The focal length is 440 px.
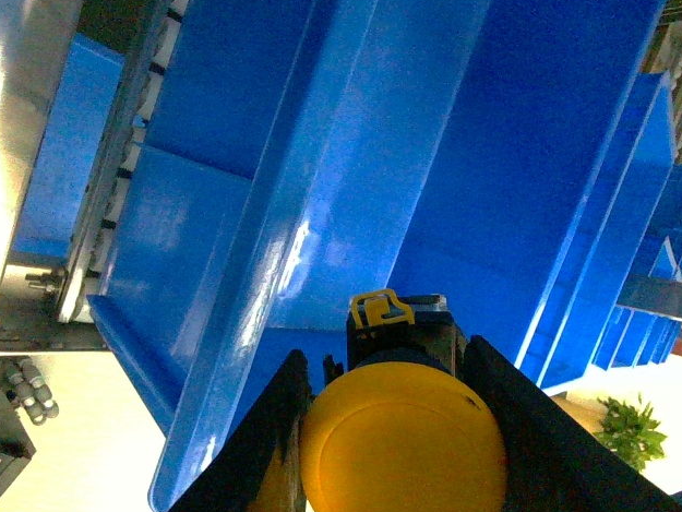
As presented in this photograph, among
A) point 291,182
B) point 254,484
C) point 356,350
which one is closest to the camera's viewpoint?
point 254,484

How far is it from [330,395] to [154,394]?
0.166m

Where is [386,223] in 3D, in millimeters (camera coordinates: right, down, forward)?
(54, -38, 513)

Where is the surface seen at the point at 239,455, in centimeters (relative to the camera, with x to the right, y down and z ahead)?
(-1.5, 3.0, 6.5)

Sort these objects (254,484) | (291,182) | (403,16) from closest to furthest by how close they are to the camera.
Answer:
(254,484)
(291,182)
(403,16)

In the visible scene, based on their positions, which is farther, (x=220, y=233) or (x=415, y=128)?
(x=415, y=128)

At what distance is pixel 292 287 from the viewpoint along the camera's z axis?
1.454ft

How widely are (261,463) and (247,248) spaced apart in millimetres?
110

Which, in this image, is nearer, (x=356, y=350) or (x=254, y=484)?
(x=254, y=484)

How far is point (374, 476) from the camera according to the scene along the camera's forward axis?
0.074 m

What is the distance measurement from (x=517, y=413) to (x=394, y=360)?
2.5cm

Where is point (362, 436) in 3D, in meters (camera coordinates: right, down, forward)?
(0.004, 0.031, 0.075)

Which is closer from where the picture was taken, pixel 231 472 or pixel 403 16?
pixel 231 472

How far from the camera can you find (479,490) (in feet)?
0.238

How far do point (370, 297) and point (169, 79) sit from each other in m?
0.273

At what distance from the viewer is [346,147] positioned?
43.3cm

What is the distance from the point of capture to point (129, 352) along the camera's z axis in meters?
0.246

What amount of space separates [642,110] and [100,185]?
63.1cm

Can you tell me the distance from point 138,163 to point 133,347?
0.143 metres

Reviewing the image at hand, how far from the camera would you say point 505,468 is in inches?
2.81

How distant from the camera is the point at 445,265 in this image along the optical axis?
50.9cm

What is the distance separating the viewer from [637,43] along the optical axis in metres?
0.421

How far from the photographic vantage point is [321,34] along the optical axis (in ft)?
0.510
